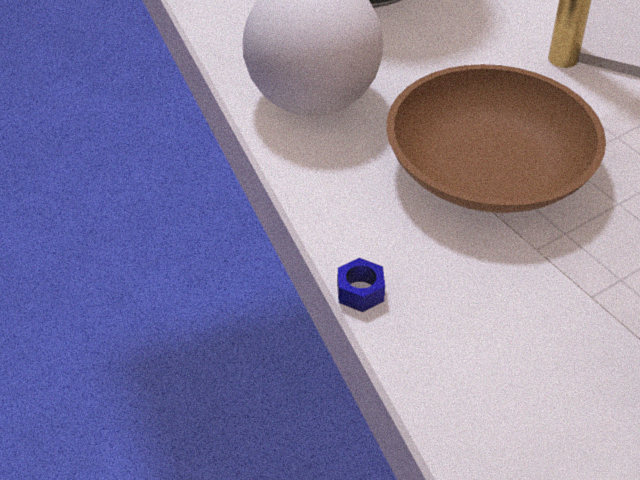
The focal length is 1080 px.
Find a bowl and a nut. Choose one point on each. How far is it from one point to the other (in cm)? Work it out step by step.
Bowl: pixel (495, 137), depth ≈ 43.4 cm
Nut: pixel (360, 274), depth ≈ 38.3 cm
Offset in the image plane ≈ 7.7 cm
Depth offset = 43.4 - 38.3 = 5.1 cm
Distance = √(offset in the image plane² + depth offset²) = √(7.7² + 5.1²) = 9.2 cm
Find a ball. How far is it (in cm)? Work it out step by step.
Position in the image: (312, 52)
Edge pixels: (244, 58), (381, 58)
Size in the image = 381 - 244 = 137 px
Physical size ≈ 5.4 cm
Depth = focal length · physical size / size in the image = 1080 · 5.4 / 137 = 42.6 cm
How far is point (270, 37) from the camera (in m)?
0.413
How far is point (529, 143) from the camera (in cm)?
43.2
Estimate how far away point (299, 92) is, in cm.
41.9
